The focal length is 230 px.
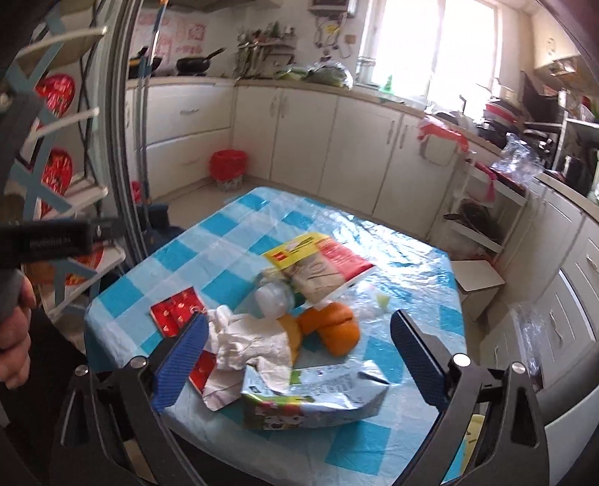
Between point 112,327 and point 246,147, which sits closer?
point 112,327

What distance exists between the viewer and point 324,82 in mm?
1074

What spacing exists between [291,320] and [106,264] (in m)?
0.45

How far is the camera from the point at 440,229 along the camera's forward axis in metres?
1.03

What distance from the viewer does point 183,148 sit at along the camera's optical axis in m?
1.17

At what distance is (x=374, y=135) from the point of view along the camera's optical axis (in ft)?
3.63

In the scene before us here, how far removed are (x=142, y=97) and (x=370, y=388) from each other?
0.92 metres

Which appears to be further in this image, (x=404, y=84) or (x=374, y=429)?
(x=404, y=84)

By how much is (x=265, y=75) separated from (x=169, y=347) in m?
2.06

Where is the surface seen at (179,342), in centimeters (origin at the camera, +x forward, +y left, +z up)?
(8.0, 4.9, -3.8)

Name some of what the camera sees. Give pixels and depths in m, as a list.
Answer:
- red wrapper (176, 310): 0.246 m
- plastic bottle (273, 297): 0.250 m
- crushed drink carton (310, 396): 0.157 m
- crumpled white tissue (254, 344): 0.208 m
- yellow-red packet (318, 265): 0.270 m

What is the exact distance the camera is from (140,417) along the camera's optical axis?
0.130 feet

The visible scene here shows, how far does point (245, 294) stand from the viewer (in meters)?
0.30

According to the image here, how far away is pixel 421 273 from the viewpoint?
39.3 cm

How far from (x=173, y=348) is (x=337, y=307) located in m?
0.20

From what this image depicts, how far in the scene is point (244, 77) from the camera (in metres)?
1.53

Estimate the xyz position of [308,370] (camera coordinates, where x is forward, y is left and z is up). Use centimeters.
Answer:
(19.7, -0.9, -11.4)

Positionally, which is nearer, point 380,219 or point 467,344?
point 467,344
